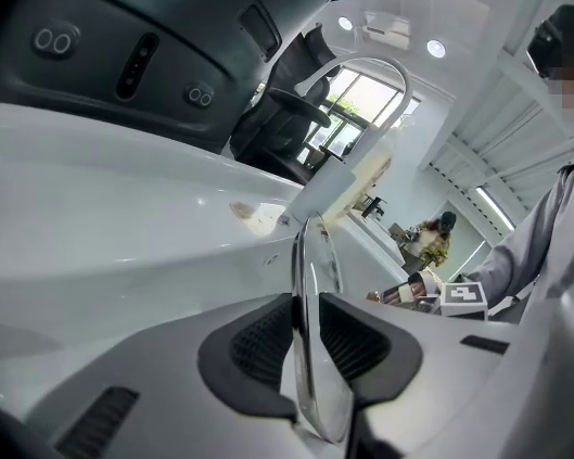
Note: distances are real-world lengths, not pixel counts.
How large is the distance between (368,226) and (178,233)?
917 mm

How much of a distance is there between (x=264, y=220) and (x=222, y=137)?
0.279m

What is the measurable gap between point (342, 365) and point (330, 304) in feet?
0.118

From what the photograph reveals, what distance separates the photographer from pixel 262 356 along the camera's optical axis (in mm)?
71

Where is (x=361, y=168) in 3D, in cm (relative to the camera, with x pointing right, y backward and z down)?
(15.1, -29.5, -12.3)

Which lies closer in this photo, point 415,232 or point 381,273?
point 381,273

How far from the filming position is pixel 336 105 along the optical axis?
4781 millimetres

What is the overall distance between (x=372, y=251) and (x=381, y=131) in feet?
1.003

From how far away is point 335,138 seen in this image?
4.963 metres

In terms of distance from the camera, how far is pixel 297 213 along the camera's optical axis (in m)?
0.255

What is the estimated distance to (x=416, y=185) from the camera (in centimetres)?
345.9

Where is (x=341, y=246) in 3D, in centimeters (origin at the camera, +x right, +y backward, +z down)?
(14.5, -42.4, 4.9)

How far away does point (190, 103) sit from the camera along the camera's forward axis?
0.207m

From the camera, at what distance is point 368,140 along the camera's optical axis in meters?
0.222

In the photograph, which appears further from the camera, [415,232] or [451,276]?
[451,276]

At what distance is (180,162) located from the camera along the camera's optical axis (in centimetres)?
13.1

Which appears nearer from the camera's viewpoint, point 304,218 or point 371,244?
point 304,218
